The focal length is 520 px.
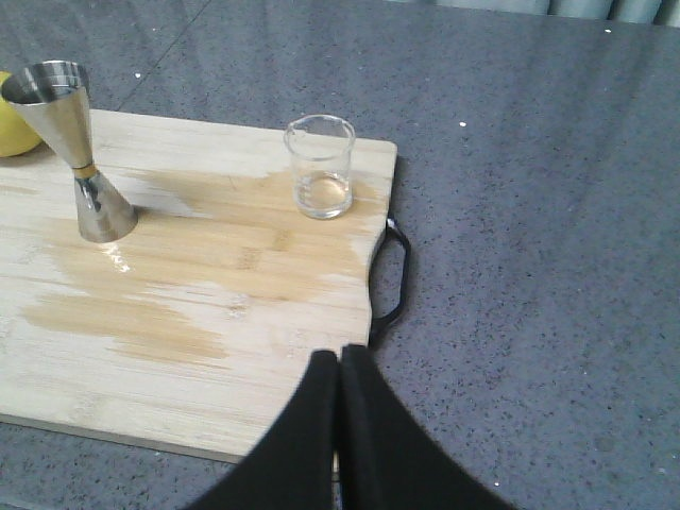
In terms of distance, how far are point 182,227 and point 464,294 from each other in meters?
0.207

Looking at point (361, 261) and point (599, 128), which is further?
point (599, 128)

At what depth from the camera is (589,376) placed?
1.049 feet

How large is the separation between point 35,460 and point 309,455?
0.917 feet

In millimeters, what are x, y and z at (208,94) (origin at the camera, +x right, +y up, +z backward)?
(-136, 150, -524)

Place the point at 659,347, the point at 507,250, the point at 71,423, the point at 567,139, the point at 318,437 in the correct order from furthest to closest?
the point at 567,139, the point at 507,250, the point at 659,347, the point at 71,423, the point at 318,437

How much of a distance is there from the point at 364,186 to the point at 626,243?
201 mm

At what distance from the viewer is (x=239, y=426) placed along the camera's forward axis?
28.0cm

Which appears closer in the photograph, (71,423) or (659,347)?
(71,423)

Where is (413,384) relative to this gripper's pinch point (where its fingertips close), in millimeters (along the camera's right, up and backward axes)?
(42, -53, -198)

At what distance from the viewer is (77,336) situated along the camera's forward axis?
31.7 cm

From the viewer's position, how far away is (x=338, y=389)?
0.312ft

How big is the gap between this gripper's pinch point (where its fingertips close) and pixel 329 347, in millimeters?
197

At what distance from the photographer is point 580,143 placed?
473 millimetres

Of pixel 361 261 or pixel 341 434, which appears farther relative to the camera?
pixel 361 261

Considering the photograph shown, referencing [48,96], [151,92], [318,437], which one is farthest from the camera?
[151,92]

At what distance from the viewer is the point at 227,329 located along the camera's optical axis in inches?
12.61

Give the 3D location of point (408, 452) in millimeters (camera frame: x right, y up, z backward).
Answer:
(9, -30, -75)

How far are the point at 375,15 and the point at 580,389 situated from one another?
49.9 centimetres

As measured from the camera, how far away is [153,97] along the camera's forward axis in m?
0.519

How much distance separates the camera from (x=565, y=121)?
49.6 centimetres

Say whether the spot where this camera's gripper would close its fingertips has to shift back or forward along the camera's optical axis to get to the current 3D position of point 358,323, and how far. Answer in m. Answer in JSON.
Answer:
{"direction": "forward", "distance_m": 0.206}

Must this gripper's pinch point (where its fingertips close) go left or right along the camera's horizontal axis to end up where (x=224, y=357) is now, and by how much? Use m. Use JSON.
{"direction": "left", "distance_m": 0.071}

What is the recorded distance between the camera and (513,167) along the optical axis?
1.481ft

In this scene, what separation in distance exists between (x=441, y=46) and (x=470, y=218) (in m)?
0.271

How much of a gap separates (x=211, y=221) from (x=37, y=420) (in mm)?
164

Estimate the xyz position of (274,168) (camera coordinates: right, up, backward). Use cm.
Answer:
(-5.6, 6.2, -42.3)
